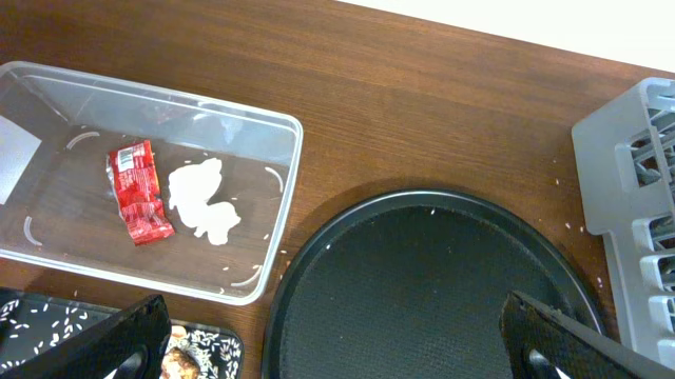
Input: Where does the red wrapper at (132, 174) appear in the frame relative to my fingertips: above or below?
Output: above
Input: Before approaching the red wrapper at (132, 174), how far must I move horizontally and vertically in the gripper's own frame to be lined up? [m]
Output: 0.237 m to the left, then 0.083 m down
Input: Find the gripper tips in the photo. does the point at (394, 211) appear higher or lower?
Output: higher
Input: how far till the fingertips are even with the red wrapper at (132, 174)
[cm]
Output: roughly 28.8 cm
